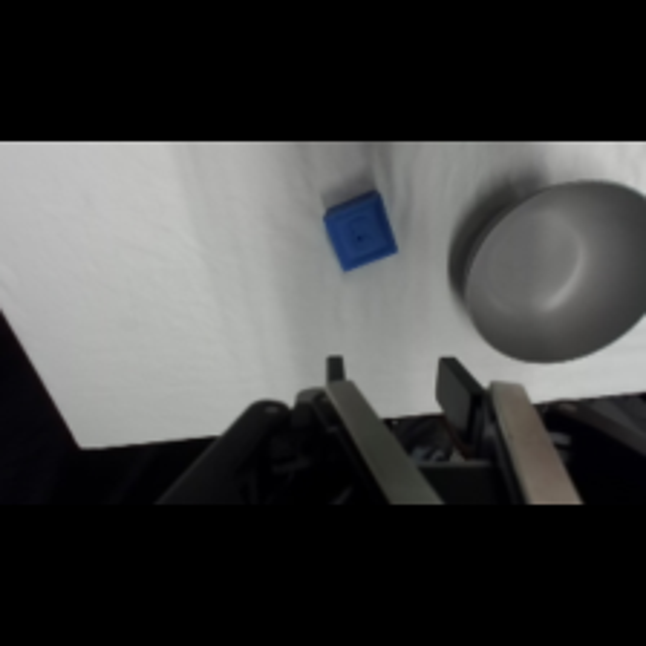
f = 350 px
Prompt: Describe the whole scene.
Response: A blue block and a grey bowl sit on a white, cloth-like surface. The two fingers of a gripper reach in from the bottom of the view, and the area beyond the surface is dark.

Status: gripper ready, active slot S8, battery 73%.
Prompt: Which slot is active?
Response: The active slot is S8.

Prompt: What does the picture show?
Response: The picture shows a gripper above a white surface holding a blue block and a grey bowl.

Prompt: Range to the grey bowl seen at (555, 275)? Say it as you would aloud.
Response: Thirty-eight centimetres.

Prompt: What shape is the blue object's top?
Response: The top of the blue object is square.

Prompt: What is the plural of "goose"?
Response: The plural of "goose" is "geese".

